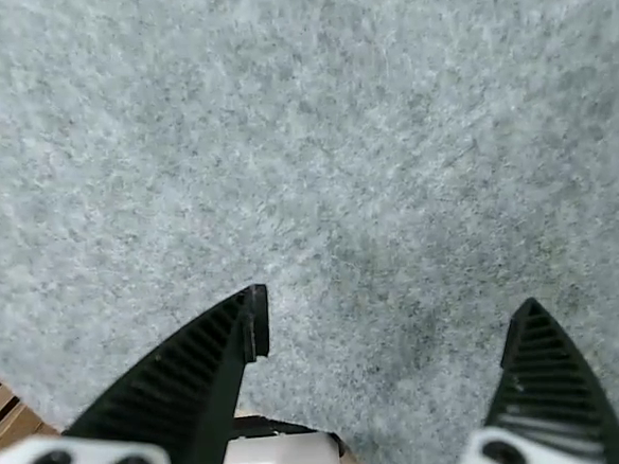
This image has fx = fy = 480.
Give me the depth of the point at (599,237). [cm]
Approx. 16.4 centimetres.
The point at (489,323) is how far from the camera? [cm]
Approx. 17.3 centimetres.
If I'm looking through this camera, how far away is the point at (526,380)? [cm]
Approx. 9.6 centimetres.
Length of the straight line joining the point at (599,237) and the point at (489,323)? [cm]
Approx. 4.5 centimetres.
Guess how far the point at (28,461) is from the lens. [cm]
Approx. 6.9 centimetres.
